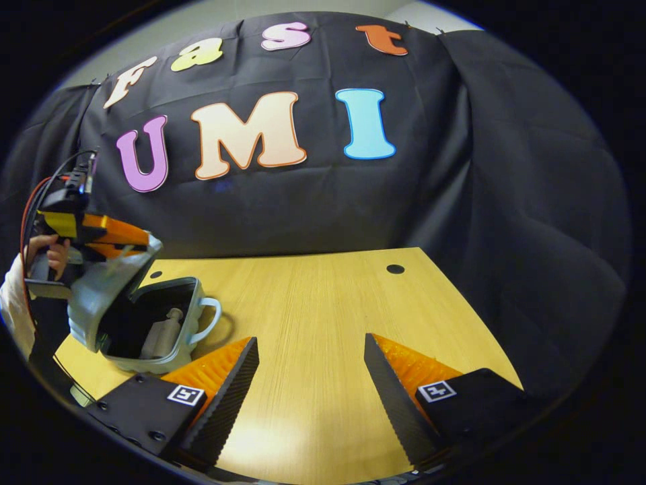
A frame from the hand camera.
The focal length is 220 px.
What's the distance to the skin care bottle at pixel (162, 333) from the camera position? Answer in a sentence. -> The camera's distance to the skin care bottle at pixel (162, 333) comes out to 0.352 m.
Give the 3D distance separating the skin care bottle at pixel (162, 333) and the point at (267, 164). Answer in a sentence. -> The distance from the skin care bottle at pixel (162, 333) to the point at (267, 164) is 0.625 m.
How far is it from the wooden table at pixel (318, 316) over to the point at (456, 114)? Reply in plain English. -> Straight-line distance, the wooden table at pixel (318, 316) to the point at (456, 114): 0.940 m.
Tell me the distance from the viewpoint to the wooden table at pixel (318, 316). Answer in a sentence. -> The wooden table at pixel (318, 316) is at a depth of 0.469 m.
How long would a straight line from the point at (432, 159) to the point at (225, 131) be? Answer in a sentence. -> The straight-line distance between the point at (432, 159) and the point at (225, 131) is 0.723 m.
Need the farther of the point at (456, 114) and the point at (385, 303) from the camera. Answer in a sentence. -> Comparing the point at (385, 303) and the point at (456, 114), the more distant object is the point at (456, 114).
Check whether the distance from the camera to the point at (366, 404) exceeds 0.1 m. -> Yes.
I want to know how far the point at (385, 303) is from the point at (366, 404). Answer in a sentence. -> The point at (366, 404) lies at a distance from the point at (385, 303) of about 0.289 m.
